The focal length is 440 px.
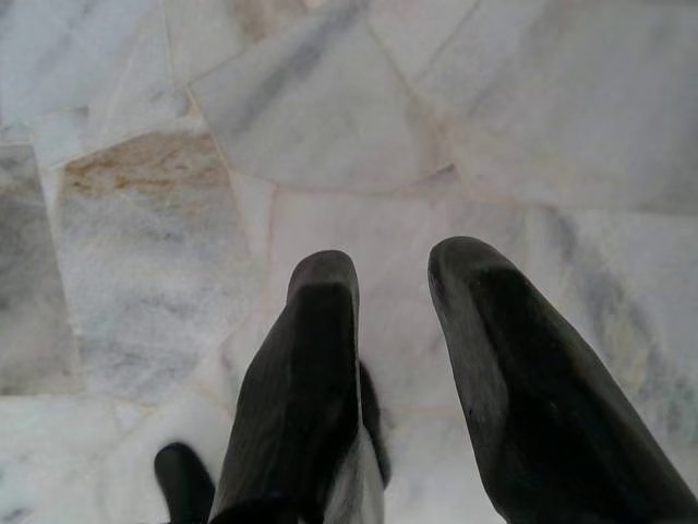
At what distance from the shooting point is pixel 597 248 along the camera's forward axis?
0.636 meters

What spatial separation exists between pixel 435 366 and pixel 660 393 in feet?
1.022

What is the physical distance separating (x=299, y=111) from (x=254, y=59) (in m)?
0.122

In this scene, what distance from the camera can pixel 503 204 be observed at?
2.141ft

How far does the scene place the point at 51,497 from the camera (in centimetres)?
68.0

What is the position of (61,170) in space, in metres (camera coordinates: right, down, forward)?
(-0.484, -0.156, 0.730)

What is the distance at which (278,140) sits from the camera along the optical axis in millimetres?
696

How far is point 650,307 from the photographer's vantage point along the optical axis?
621mm

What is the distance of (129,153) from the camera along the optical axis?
0.720m

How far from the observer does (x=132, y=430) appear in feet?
2.211

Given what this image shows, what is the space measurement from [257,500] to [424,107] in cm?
67.2

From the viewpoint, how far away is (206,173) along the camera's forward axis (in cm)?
70.2

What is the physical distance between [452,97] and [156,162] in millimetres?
485

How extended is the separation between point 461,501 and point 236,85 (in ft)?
2.368

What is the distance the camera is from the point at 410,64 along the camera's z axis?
690mm

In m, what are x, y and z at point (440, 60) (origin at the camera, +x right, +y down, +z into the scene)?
(0.142, -0.320, 0.686)

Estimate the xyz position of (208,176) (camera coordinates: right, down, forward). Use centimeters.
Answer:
(-22.6, -14.0, 70.1)

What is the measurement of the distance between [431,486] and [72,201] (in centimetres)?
72.0
